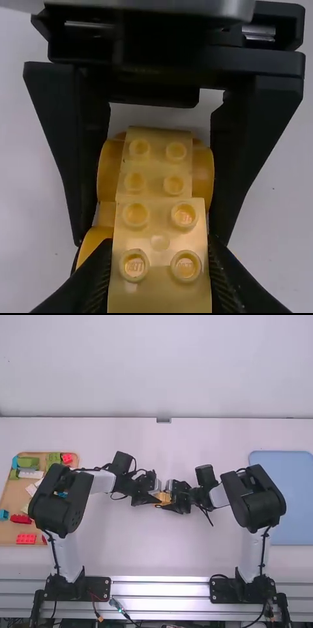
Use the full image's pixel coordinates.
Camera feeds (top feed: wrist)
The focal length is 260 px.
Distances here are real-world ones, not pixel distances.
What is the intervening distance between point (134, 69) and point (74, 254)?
94mm

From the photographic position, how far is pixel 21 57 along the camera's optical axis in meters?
0.196

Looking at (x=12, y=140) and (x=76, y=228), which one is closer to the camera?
(x=76, y=228)

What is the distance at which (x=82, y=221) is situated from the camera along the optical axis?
0.116 meters

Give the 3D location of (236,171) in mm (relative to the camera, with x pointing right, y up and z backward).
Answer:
(33, -6, -104)

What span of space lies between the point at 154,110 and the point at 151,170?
3.11 inches

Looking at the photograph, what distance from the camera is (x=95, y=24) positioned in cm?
8.9

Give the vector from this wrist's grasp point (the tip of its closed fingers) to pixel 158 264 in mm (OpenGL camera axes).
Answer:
(-1, 0, 12)

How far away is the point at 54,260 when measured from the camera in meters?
0.126

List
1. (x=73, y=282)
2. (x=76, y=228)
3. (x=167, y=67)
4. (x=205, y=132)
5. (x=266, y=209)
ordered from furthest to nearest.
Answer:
1. (x=205, y=132)
2. (x=266, y=209)
3. (x=76, y=228)
4. (x=167, y=67)
5. (x=73, y=282)

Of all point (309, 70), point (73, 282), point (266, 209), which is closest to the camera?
point (73, 282)

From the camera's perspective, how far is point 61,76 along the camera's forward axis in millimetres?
87

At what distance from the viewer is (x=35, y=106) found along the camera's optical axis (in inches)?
3.63

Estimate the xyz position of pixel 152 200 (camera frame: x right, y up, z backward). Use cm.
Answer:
(-0.1, -1.6, -9.5)

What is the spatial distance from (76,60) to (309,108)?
16.9 cm

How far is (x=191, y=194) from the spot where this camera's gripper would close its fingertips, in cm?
2.7

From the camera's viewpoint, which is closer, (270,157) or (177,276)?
(177,276)

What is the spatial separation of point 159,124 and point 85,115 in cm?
8.0

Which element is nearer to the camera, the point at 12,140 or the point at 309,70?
the point at 12,140

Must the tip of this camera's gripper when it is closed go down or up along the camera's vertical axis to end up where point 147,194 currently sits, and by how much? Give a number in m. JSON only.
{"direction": "up", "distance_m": 0.020}

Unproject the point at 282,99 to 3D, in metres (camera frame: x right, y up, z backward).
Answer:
(0.044, 0.020, -0.089)

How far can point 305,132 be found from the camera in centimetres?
17.3

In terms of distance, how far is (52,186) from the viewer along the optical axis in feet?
0.476

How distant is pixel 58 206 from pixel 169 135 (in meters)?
0.075

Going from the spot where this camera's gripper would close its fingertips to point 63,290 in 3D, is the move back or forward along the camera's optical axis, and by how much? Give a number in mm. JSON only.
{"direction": "back", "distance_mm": 36}

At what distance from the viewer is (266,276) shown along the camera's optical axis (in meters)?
0.127

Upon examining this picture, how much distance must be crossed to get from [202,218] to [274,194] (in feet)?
0.257
